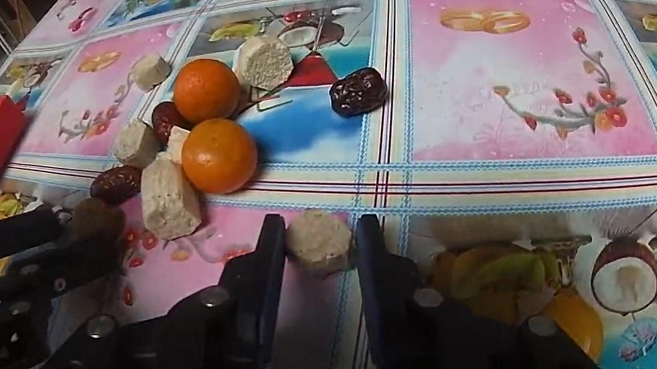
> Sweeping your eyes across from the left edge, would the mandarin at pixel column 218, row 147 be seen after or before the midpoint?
before
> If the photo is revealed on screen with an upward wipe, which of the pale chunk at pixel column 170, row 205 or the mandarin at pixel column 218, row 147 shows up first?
the pale chunk
